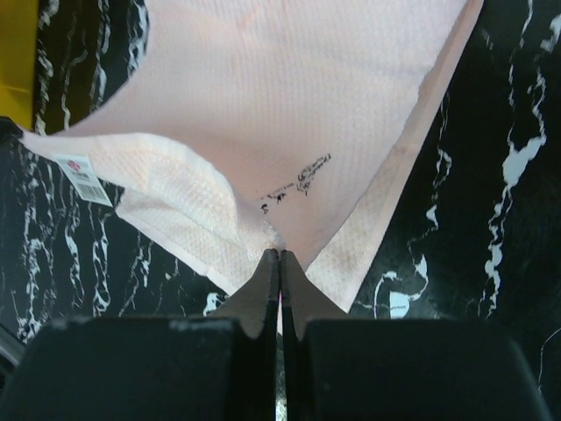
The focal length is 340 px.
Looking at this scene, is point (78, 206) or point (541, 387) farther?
point (78, 206)

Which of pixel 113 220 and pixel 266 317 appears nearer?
pixel 266 317

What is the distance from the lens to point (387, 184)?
0.715ft

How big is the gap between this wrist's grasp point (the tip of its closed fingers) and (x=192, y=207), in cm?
6.8

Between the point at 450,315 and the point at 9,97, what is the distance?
489mm

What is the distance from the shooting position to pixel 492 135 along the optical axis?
0.191 meters

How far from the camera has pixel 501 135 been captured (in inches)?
7.44

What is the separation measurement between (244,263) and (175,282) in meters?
0.088

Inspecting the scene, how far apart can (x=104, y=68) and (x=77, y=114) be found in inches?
2.55

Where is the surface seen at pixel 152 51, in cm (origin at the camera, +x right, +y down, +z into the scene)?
(-11.4, -14.1, 29.5)

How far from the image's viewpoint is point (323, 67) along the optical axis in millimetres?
225

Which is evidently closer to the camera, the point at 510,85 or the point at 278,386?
the point at 278,386

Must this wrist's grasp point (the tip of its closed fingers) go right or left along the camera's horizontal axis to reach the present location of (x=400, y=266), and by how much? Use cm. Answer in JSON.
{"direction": "right", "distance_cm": 7.7}

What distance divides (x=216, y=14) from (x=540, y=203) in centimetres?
25.2

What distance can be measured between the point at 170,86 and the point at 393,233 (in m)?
0.213

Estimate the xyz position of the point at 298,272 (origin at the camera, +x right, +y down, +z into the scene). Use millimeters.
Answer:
(5, 19, 115)

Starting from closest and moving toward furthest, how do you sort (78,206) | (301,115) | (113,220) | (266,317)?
(266,317), (301,115), (113,220), (78,206)

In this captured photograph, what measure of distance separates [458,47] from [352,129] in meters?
0.074

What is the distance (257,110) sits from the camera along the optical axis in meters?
0.248

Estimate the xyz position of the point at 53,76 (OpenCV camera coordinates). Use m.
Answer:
(-0.264, -0.158, 0.389)

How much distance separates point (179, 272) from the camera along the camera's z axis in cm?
31.7

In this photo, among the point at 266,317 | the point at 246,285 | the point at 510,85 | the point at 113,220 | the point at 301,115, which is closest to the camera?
the point at 266,317

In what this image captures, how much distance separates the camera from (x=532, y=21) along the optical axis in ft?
0.586

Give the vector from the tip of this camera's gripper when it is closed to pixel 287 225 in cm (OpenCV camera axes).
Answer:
(0.4, -1.2, 5.8)

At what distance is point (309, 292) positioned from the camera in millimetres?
96

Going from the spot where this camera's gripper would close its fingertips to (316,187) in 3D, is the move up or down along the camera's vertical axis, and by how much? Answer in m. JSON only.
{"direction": "up", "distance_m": 0.037}

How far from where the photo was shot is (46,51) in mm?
391
